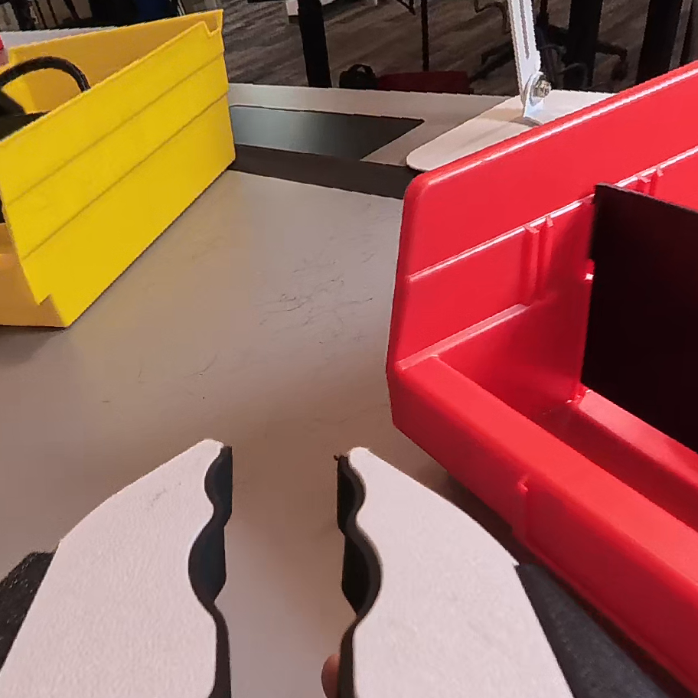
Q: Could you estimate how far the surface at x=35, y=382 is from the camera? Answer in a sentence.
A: The range from the camera to the surface at x=35, y=382 is 12.9 inches.
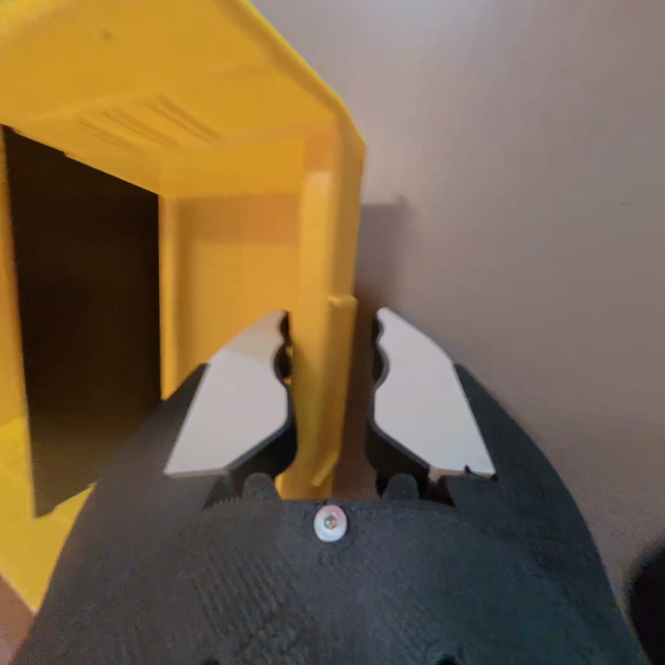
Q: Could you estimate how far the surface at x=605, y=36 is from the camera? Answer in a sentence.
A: The range from the camera to the surface at x=605, y=36 is 3.9 inches.
